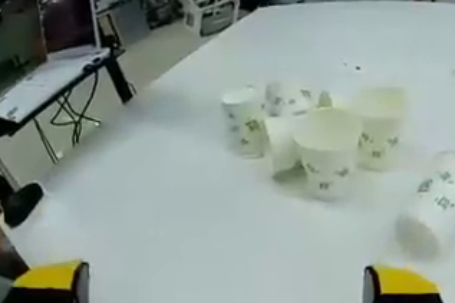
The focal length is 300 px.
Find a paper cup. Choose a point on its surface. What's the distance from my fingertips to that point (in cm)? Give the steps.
Where the fingertips would meet: at (248, 240), depth ≈ 12.8 cm
Paper cup: at (329, 132), depth ≈ 29.0 cm
Forward = object depth - fingertip depth = 29.0 - 12.8 = 16.2 cm
Right of the fingertips ≈ 9.5 cm
Down from the fingertips ≈ -4.0 cm
Total distance = sqrt(forward^2 + right^2 + down^2) = sqrt(16.2^2 + 9.5^2 + (-4.0)^2) = 19.2 cm
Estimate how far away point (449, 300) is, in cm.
16.8
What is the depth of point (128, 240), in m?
0.34
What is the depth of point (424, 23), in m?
0.68
